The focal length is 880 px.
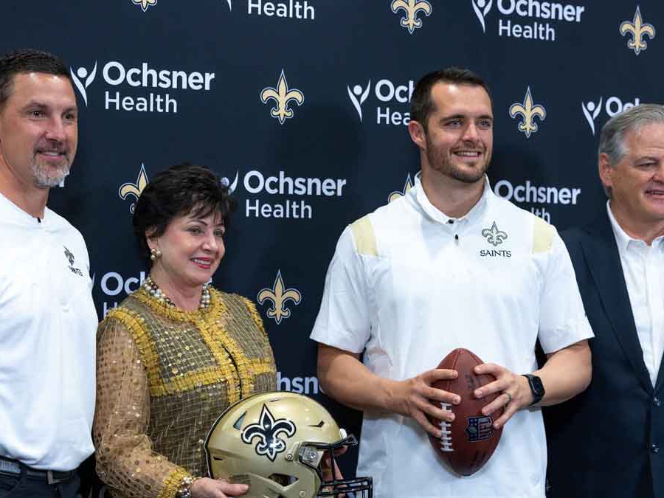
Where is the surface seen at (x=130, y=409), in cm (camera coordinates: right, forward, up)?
(-53, 228, -42)

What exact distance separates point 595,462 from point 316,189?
1337 millimetres

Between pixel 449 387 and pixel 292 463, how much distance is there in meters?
0.52

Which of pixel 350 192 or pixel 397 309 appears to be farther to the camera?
pixel 350 192

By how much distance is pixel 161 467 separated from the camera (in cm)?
222

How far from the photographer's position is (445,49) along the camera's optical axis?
336 centimetres

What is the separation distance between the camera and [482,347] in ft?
8.75

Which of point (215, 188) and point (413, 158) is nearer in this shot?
point (215, 188)

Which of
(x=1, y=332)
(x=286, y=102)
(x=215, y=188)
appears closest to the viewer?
(x=1, y=332)

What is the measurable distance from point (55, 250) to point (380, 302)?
0.99 metres

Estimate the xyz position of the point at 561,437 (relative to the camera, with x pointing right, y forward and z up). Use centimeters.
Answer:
(78, 302, -64)

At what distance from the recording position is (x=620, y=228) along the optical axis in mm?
3016

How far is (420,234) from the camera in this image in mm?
2776

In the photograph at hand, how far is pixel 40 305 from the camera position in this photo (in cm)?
218

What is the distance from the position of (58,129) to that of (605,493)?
208cm

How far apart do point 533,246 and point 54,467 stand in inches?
62.0

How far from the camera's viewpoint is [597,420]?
294cm

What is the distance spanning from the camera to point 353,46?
3.24 metres

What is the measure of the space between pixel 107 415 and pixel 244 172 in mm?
1113

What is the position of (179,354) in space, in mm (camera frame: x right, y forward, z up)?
(-416, 2387, -288)

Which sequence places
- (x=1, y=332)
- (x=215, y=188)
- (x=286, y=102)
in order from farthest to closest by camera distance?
(x=286, y=102)
(x=215, y=188)
(x=1, y=332)

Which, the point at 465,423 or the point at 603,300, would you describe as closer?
the point at 465,423

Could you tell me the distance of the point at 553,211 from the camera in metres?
3.51
